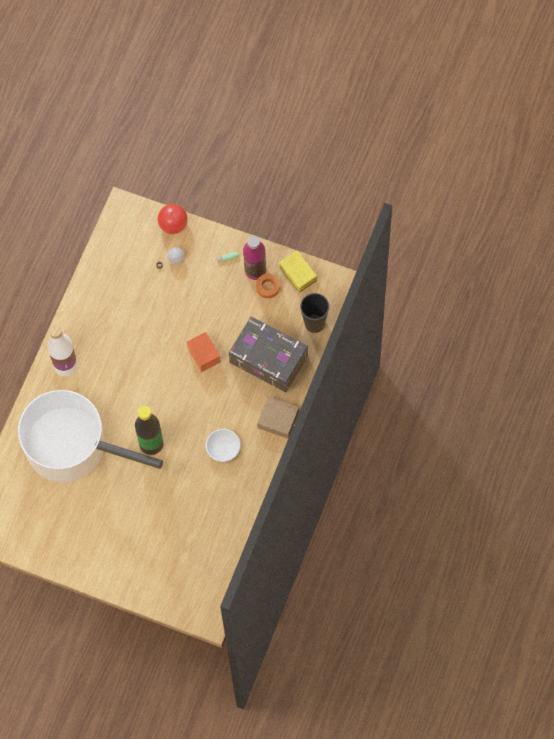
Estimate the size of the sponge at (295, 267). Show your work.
Real size ≈ 9.3 cm
Edge pixels: (287, 257), (309, 285)
Size in the image = √((309 − 287)² + (285 − 257)²) = 36 px
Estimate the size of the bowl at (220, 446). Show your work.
Real size ≈ 8.3 cm
Edge pixels: (210, 457), (234, 433)
Size in the image = √((234 − 210)² + (457 − 433)²) = 34 px
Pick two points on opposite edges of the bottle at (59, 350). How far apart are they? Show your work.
Real size ≈ 5.6 cm
Edge pixels: (50, 353), (72, 347)
Size in the image = √((72 − 50)² + (353 − 347)²) = 23 px
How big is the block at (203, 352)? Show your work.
Real size ≈ 8.2 cm
Edge pixels: (195, 337), (211, 366)
Size in the image = √((211 − 195)² + (366 − 337)²) = 33 px
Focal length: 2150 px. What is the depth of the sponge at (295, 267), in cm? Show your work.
Depth = focal length × real size / size in the image = 2150 × 9.3 / 36 = 555.4 cm
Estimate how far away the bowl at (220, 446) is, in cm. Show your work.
Depth = focal length × real size / size in the image = 2150 × 8.3 / 34 = 524.9 cm
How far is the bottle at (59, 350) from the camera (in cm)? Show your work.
Depth = focal length × real size / size in the image = 2150 × 5.6 / 23 = 523.5 cm
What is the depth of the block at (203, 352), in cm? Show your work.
Depth = focal length × real size / size in the image = 2150 × 8.2 / 33 = 534.2 cm
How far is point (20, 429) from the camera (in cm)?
516.0
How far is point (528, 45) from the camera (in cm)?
632.5
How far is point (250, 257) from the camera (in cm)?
527.5
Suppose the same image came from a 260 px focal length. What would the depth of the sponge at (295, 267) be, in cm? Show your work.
Depth = focal length × real size / size in the image = 260 × 9.3 / 36 = 67.2 cm
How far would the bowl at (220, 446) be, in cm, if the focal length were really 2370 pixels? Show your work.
Depth = focal length × real size / size in the image = 2370 × 8.3 / 34 = 578.6 cm
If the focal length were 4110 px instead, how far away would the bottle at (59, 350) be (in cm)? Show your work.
Depth = focal length × real size / size in the image = 4110 × 5.6 / 23 = 1000.7 cm
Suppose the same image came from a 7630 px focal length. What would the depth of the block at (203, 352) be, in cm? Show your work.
Depth = focal length × real size / size in the image = 7630 × 8.2 / 33 = 1895.9 cm
